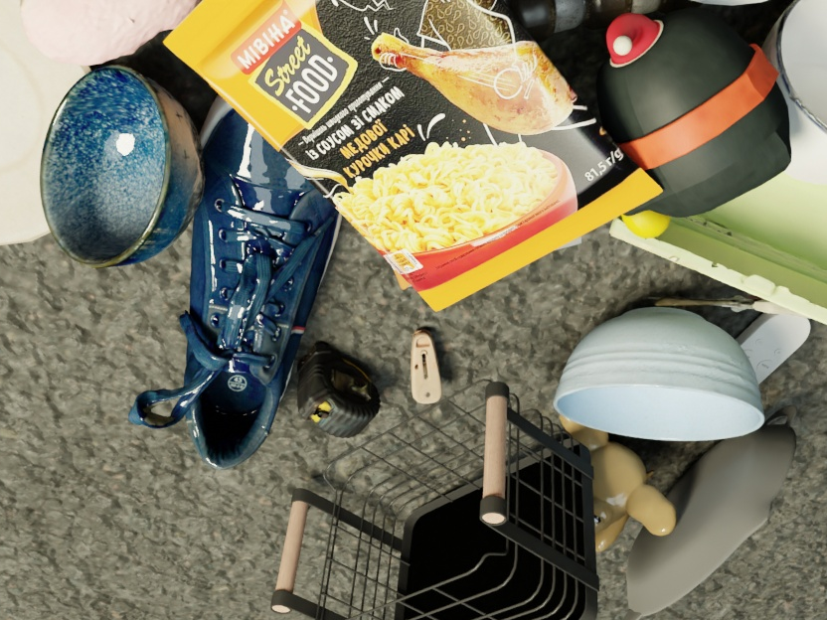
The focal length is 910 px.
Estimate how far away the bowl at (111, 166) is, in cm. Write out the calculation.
Opposite edges: (120, 65), (120, 265)
Real span ≈ 11.8 cm
Span in the image = 265 - 65 = 200 px
Depth = focal length · real span / span in the image = 910 · 11.8 / 200 = 53.7 cm
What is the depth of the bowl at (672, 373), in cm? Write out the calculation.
Opposite edges: (553, 399), (761, 397)
Real span ≈ 15.5 cm
Span in the image = √((761 - 553)² + (399 - 397)²) = 208 px
Depth = focal length · real span / span in the image = 910 · 15.5 / 208 = 67.8 cm
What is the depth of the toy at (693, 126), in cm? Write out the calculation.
Opposite edges: (693, 10), (693, 216)
Real span ≈ 11.1 cm
Span in the image = 216 - 10 = 206 px
Depth = focal length · real span / span in the image = 910 · 11.1 / 206 = 49.0 cm
